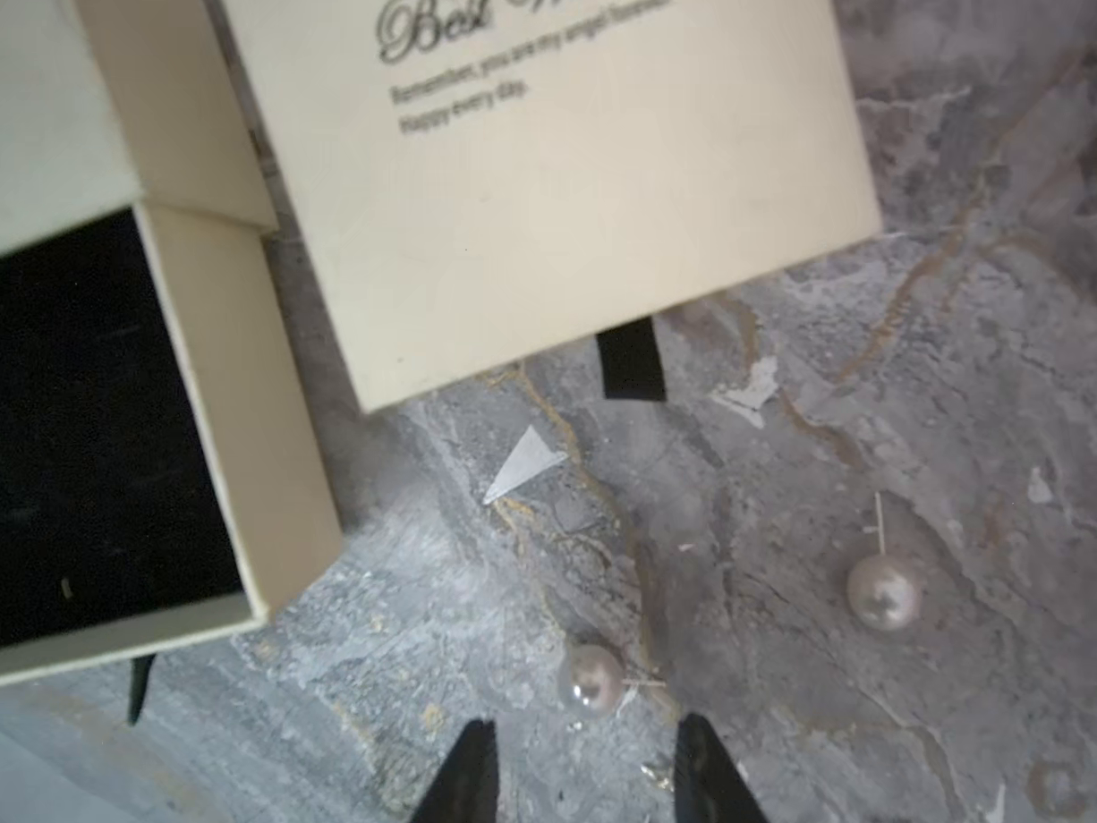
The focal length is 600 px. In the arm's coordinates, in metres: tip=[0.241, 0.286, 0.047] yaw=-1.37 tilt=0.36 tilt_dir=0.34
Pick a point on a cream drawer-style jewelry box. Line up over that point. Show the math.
Cream drawer-style jewelry box: at (45, 436)
Going straight down, the gripper lands at: (604, 641)
Gap right in the image ≈ -0.103 m
Gap up in the image ≈ 0.043 m
Image right, in the arm's axes = (cos(yaw), sin(yaw)) = (cos(-1.37), sin(-1.37)) = (0.199, -0.980)
Image up, in the arm's axes = (-sin(yaw), cos(yaw)) = (0.980, 0.199)
Move = gap right * image right + gap up * image up = -0.103 * (0.199, -0.980) + 0.043 * (0.980, 0.199) = (0.022, 0.109) m
New position = tip + move = (0.241, 0.286) + (0.022, 0.109) = (0.263, 0.395) m
Distance to move = sqrt(0.022^2 + 0.109^2) = 0.111 m
Already lined up (within 0.02 m)? 0.111 >= 0.02, so no
